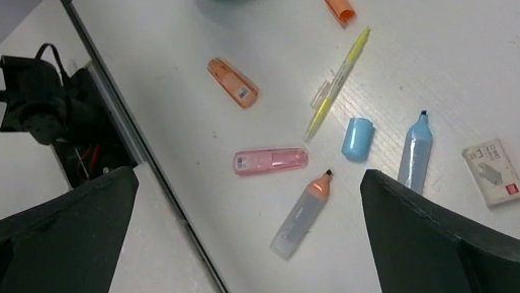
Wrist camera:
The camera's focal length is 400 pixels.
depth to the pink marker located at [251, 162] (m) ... 0.447
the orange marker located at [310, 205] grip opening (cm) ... 2.5
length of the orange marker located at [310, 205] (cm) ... 10.2
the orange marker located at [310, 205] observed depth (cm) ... 41.6
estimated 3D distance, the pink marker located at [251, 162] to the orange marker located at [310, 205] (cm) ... 8.1
